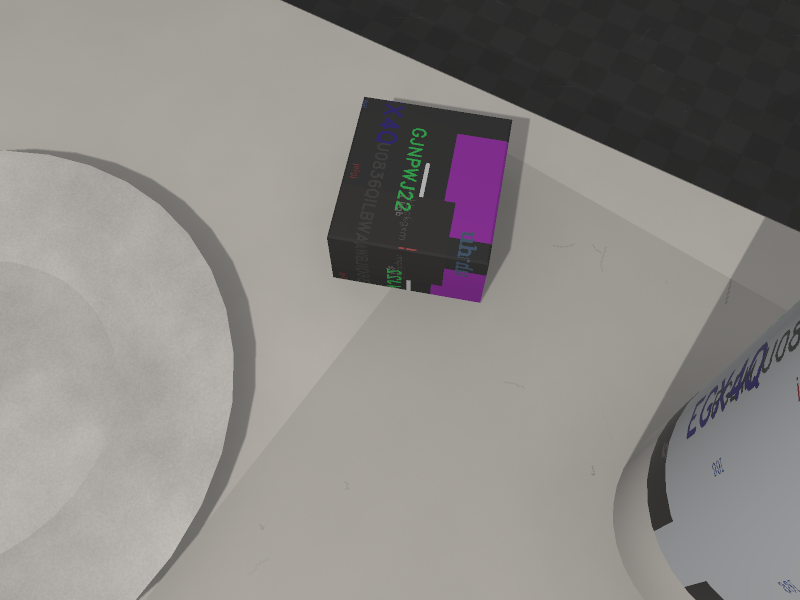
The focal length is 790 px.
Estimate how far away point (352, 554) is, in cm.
25.9
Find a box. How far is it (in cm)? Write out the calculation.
Location: (419, 199)
Edge pixels: (401, 288), (432, 107)
Span in the image = √((432 − 401)² + (288 − 107)²) = 184 px
Physical span ≈ 6.9 cm
Distance = focal length × physical span ÷ span in the image = 790 × 6.9 ÷ 184 = 29.6 cm
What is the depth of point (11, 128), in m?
0.33
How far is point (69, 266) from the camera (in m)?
0.30
